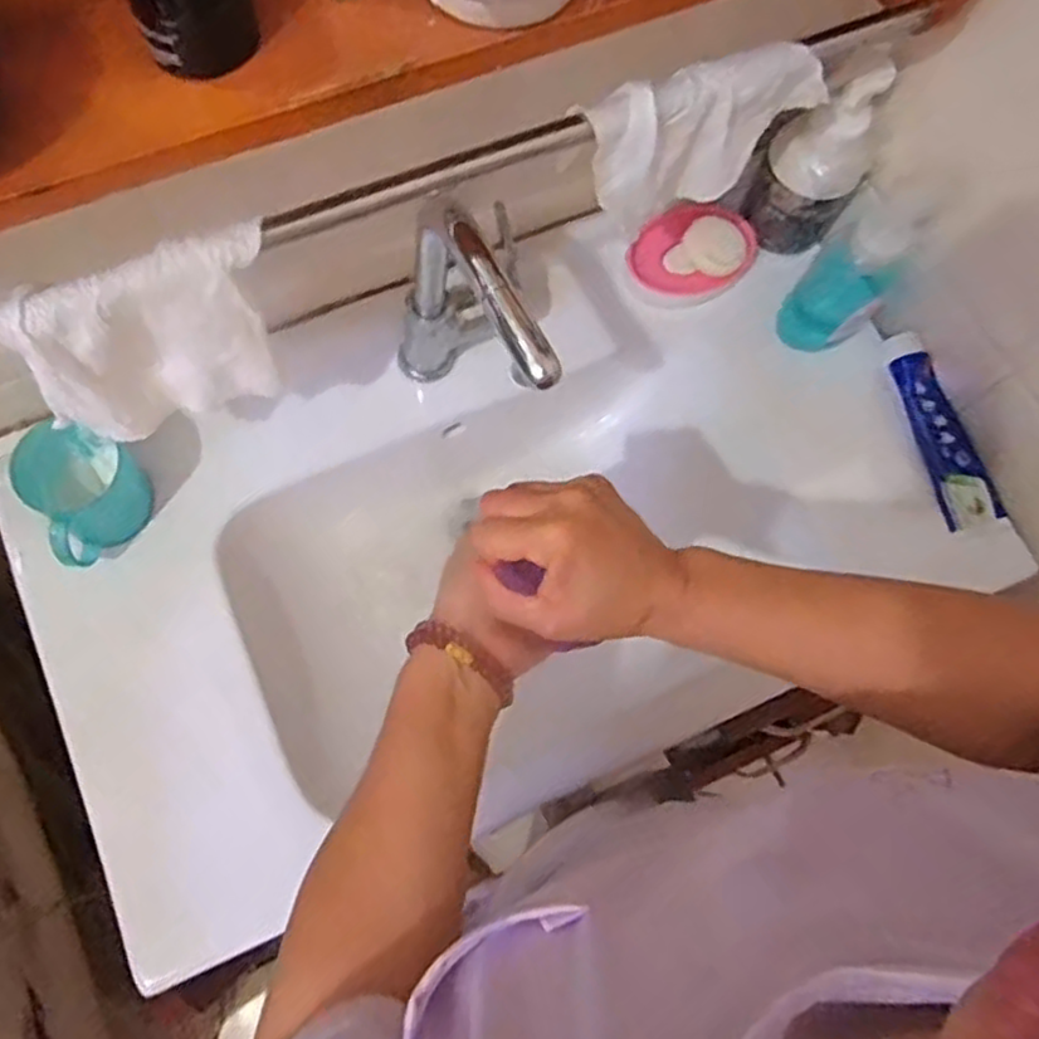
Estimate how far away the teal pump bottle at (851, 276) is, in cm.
71.3
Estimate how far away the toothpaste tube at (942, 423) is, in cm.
74.3
